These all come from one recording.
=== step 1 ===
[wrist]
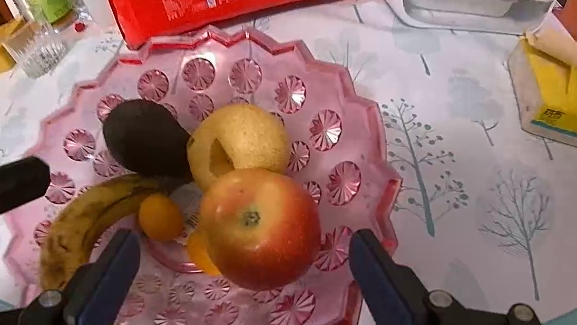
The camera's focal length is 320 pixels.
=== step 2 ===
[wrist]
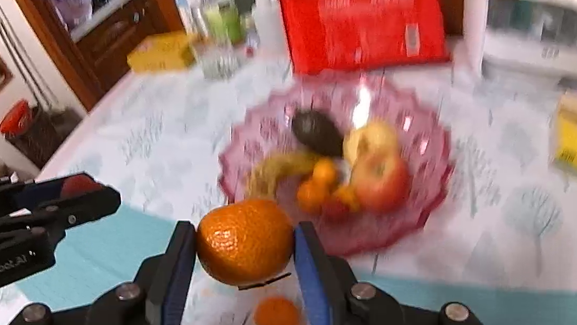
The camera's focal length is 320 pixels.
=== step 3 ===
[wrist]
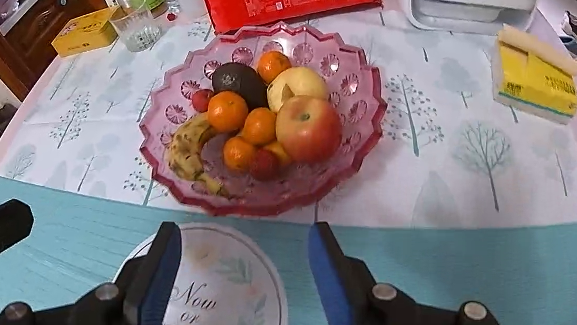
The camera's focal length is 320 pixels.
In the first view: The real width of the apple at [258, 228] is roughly 2.6 inches.
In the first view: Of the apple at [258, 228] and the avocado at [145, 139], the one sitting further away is the avocado.
